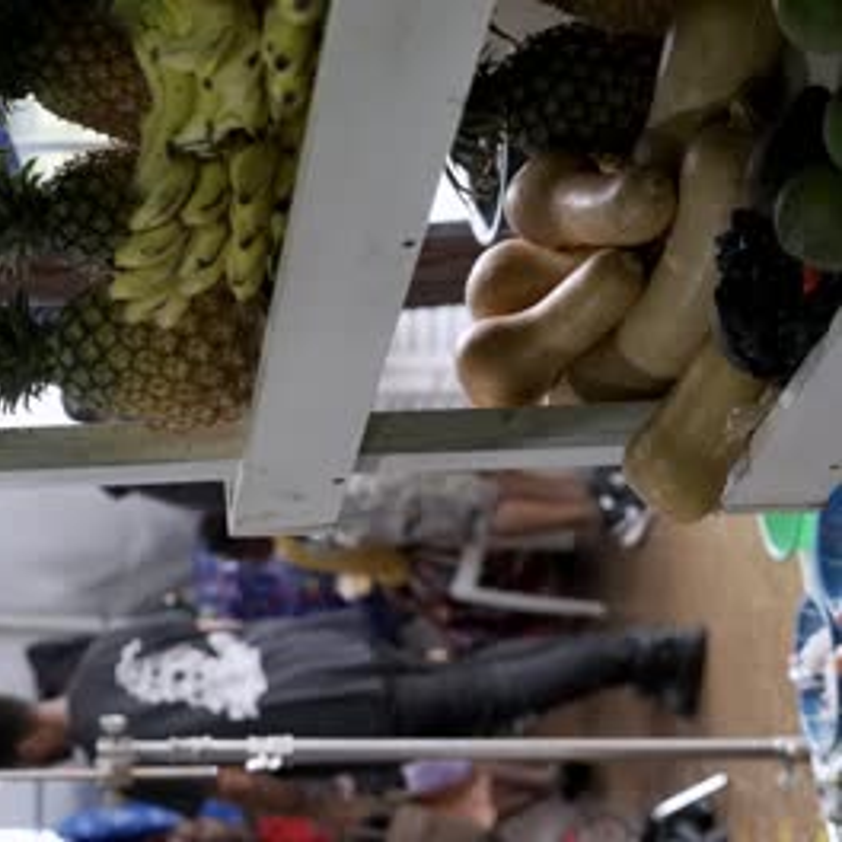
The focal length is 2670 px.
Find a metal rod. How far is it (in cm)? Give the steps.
Position in the image: (460, 751)
Edges: (103, 744), (805, 751)
Apparent size = sqrt((805 - 103)^2 + (751 - 744)^2) = 702 px
True size: about 119.7 cm
Depth = focal length * true size / apparent size = 2670 * 119.7 / 702 = 455.3 cm
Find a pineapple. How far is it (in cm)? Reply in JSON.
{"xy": [81, 358], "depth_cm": 267.2}
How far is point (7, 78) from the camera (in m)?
2.664
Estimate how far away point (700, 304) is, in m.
2.661
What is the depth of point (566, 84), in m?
2.702
